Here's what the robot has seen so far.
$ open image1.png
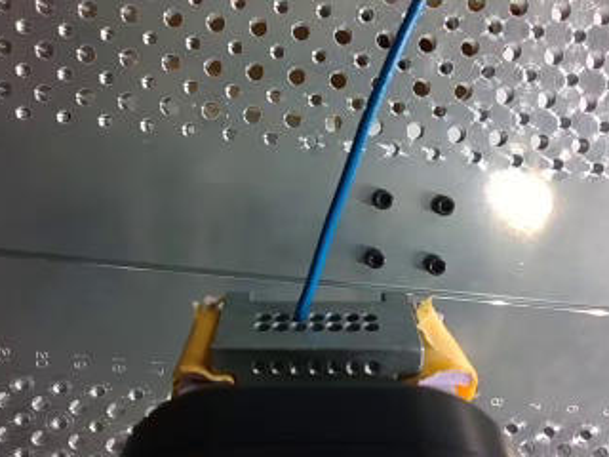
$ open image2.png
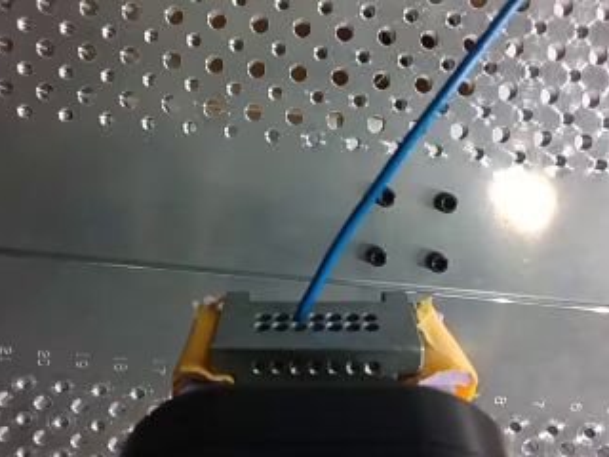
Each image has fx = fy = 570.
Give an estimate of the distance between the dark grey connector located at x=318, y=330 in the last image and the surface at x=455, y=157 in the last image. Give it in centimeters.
19.1
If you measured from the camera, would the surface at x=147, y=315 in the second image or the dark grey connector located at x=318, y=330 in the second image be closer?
dark grey connector located at x=318, y=330 in the second image
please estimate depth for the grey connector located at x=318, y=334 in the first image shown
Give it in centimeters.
10.9
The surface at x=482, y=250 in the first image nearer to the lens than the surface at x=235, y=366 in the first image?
No
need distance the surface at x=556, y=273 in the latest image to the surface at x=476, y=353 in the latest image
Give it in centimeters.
5.7
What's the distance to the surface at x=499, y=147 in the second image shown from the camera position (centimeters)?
27.9
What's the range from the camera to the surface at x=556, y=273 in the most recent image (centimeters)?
28.9
